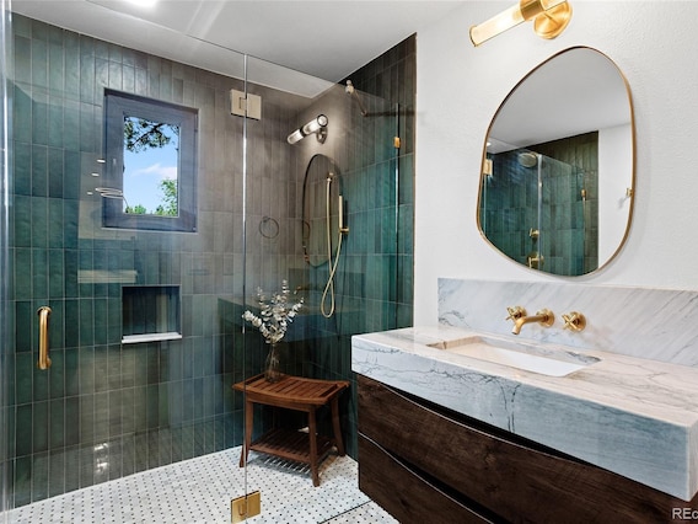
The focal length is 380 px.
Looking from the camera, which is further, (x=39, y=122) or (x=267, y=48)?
(x=267, y=48)

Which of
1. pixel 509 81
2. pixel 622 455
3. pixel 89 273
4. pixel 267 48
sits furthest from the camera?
pixel 267 48

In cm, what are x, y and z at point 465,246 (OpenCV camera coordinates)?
(54, -7, 174)

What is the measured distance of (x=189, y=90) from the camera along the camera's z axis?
1959 millimetres

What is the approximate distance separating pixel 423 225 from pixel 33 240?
180cm

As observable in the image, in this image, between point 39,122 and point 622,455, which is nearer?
point 622,455

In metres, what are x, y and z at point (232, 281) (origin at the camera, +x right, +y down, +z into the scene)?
(-0.61, 0.10, 2.02)

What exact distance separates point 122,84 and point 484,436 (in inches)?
83.1

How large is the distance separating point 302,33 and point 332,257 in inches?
46.9

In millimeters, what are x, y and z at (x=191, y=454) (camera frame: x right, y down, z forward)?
(-836, 1021, 2056)

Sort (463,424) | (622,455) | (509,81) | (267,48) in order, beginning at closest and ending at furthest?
(622,455)
(463,424)
(509,81)
(267,48)

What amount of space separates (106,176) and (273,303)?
3.22 ft

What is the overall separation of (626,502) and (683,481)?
14 cm

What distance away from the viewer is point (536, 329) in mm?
1445

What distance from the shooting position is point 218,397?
210 cm

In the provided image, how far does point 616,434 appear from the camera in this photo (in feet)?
2.53

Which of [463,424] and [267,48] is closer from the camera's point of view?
[463,424]

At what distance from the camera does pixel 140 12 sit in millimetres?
1880

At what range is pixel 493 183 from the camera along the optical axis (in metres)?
1.64

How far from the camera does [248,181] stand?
2.01 meters

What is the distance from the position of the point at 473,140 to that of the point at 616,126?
1.87 ft

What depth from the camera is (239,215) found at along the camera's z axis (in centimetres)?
201

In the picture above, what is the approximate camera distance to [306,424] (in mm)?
2062
